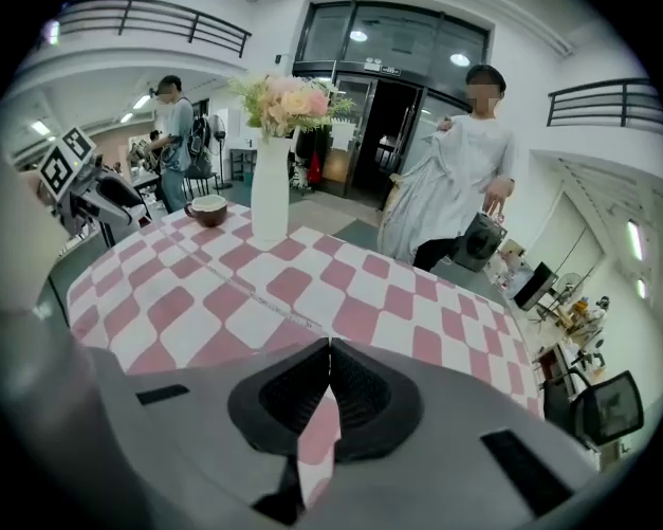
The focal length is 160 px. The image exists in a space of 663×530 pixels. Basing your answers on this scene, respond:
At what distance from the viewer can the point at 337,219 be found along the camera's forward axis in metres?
2.328

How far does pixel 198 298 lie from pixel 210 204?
0.282 metres

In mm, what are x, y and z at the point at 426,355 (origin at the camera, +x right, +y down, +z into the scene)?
(156, 151, 221)

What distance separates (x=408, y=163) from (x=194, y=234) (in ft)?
10.408

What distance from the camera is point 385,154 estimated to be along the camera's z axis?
2.666 metres

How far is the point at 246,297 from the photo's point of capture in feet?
0.824

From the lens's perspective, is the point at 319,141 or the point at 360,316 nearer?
the point at 360,316

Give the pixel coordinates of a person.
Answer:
[459, 177]

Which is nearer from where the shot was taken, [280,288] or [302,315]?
[302,315]

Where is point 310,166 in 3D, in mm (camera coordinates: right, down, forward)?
(-393, -1806, 2658)

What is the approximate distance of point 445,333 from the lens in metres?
0.259

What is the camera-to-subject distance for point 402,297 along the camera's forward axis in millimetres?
319

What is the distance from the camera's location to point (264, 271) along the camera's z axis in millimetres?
305

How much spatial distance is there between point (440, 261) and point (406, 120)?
2.513 m

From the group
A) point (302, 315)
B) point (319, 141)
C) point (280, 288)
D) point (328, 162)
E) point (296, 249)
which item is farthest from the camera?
point (328, 162)

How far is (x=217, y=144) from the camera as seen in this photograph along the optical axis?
2268 mm

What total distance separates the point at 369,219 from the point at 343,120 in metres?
1.924

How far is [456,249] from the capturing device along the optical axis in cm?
207.3
